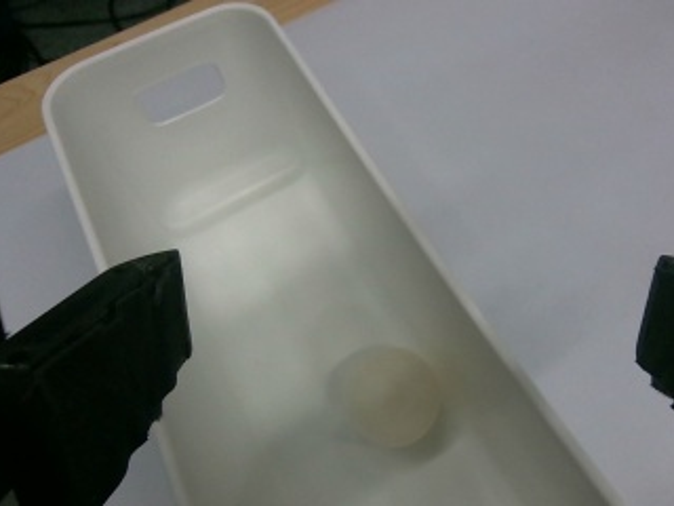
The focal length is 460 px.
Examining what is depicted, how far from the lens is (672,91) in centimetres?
26.1

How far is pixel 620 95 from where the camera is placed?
0.27 metres

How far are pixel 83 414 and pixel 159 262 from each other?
2.7 centimetres

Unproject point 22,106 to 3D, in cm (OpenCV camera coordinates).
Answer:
(-23.6, -11.0, 36.0)

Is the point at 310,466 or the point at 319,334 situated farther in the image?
the point at 319,334

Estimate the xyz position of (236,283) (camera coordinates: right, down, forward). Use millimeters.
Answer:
(-52, 16, 246)

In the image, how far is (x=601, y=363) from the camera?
0.667 ft

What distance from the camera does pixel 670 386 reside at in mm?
75

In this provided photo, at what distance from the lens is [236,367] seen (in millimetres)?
227

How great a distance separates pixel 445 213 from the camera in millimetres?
247

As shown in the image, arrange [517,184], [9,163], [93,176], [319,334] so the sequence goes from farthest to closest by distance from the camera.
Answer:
[9,163], [517,184], [319,334], [93,176]

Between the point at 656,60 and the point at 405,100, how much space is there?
16.1 centimetres

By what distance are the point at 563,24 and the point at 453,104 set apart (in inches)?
4.03

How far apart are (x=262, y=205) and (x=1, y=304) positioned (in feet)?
0.51

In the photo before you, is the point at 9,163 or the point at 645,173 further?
the point at 9,163

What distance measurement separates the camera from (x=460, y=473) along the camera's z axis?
0.632 ft

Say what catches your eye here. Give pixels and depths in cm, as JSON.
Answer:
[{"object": "pale round ball", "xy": [384, 397], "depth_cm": 21.1}, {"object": "bin", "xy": [241, 243], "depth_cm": 25.6}]

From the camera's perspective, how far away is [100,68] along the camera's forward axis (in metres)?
0.20
